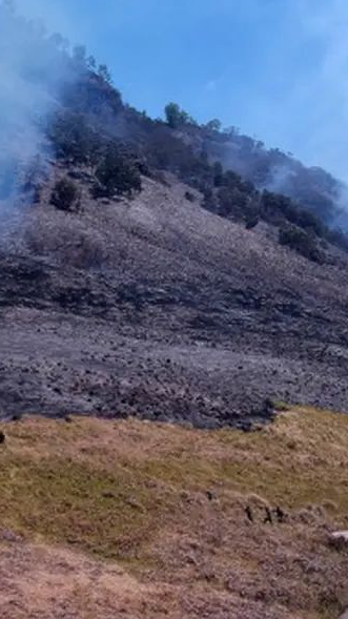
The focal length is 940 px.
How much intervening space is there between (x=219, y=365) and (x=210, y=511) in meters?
19.5

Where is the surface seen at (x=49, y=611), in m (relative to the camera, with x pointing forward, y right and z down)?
(18.47, -2.44, 5.93)

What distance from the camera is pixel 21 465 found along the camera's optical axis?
91.7 ft

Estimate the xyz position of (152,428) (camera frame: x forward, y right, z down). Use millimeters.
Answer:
(35736, -801, 4525)

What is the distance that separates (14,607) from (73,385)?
2016cm

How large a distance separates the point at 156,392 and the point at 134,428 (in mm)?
5540

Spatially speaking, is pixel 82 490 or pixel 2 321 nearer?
pixel 82 490

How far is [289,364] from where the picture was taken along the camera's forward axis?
5235cm

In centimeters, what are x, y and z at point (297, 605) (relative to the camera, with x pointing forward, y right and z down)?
(2166, 284, 684)

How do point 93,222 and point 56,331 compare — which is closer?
point 56,331

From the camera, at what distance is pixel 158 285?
5834cm

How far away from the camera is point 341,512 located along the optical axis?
31.8 m

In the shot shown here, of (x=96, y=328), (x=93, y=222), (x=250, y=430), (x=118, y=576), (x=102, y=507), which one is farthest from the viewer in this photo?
(x=93, y=222)

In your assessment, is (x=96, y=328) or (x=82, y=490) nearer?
(x=82, y=490)

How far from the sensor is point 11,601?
18.4m

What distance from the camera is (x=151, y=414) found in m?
37.7

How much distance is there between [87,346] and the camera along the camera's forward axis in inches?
1752

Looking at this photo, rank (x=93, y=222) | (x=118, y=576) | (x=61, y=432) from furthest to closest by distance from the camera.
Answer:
(x=93, y=222), (x=61, y=432), (x=118, y=576)

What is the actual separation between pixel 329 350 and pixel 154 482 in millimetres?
30483

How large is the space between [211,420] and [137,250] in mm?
25328

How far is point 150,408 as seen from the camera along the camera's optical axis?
38.4 m

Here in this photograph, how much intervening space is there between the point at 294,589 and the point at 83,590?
5.53 meters

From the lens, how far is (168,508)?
27.8 metres
